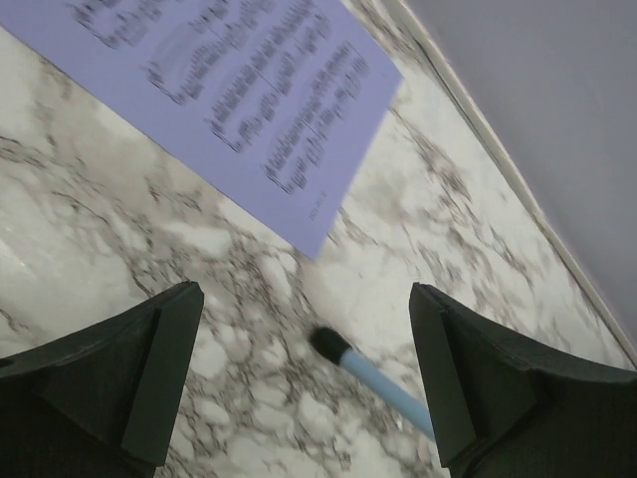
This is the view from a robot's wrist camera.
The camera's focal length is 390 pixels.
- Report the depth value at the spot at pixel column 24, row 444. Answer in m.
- About 0.063 m.
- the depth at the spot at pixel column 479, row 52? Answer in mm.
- 400 mm.
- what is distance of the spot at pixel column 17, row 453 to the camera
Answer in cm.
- Depth: 6.3 cm.
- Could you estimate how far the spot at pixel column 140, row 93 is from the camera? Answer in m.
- 0.228 m.
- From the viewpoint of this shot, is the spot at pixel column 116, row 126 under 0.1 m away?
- nope
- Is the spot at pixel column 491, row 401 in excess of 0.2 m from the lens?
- nope
